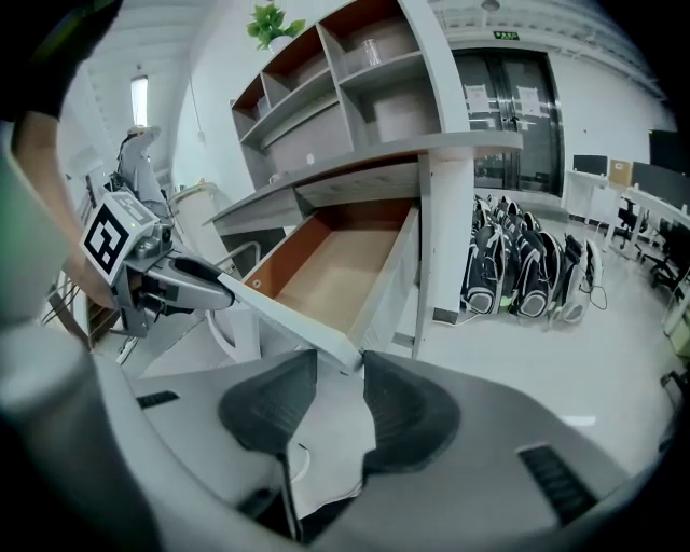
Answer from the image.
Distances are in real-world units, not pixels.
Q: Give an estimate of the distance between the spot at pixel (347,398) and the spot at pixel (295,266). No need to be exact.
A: 23 inches
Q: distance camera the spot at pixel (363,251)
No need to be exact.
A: 10 inches
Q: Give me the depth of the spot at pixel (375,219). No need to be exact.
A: 12 inches
